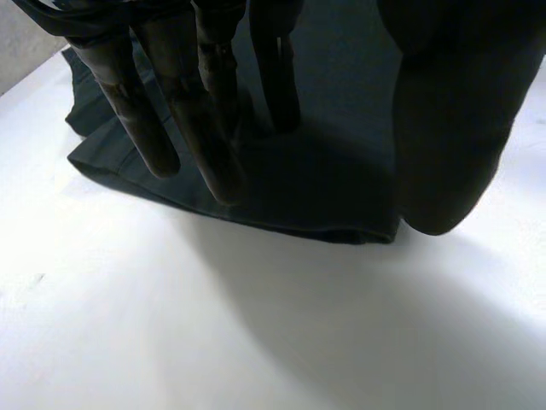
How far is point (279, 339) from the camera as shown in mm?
150

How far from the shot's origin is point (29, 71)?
62.2 centimetres

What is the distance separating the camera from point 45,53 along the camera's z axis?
2.087ft

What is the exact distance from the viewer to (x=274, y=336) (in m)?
0.151

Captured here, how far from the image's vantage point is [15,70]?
24.20 inches

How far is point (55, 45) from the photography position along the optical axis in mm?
640
